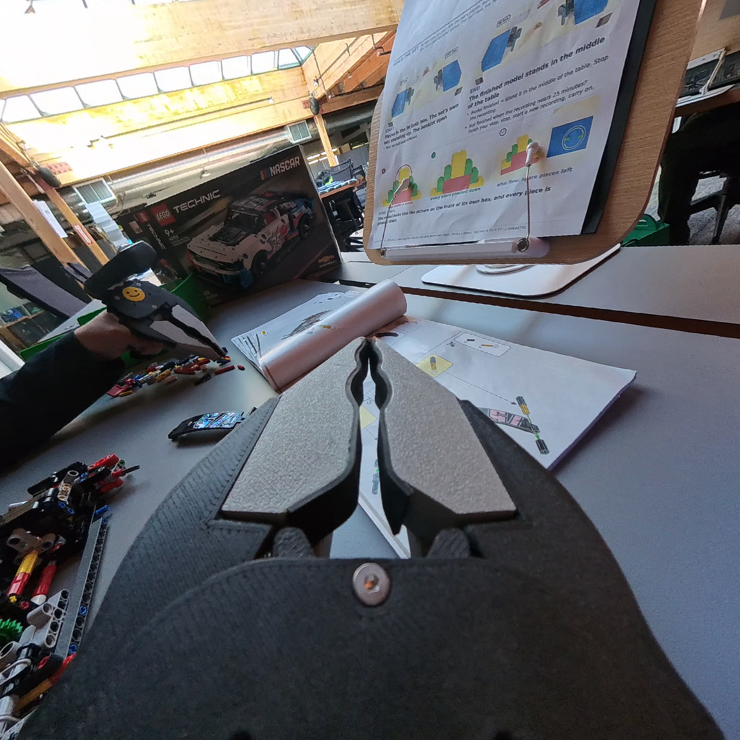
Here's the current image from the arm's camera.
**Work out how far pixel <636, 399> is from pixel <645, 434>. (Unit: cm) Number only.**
3.1

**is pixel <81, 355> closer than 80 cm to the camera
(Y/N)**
Y

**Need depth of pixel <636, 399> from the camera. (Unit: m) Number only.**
0.201

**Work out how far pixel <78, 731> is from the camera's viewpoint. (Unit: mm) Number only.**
36

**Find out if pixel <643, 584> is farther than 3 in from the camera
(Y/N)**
Y

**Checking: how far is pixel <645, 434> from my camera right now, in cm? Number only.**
18.0

